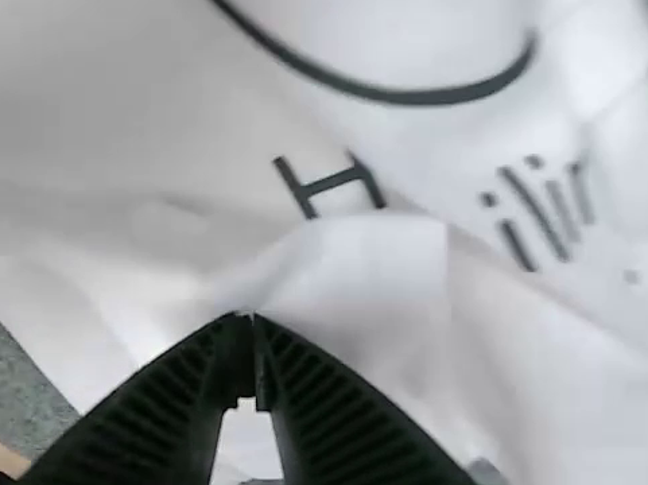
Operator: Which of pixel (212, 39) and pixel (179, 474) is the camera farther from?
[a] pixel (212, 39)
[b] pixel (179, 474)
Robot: [a]
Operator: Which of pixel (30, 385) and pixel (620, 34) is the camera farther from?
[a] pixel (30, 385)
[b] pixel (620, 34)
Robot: [a]
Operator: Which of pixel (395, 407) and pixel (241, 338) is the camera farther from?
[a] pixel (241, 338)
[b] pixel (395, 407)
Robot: [a]
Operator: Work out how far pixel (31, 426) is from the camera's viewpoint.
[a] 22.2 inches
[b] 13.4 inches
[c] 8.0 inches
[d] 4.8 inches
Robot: [c]
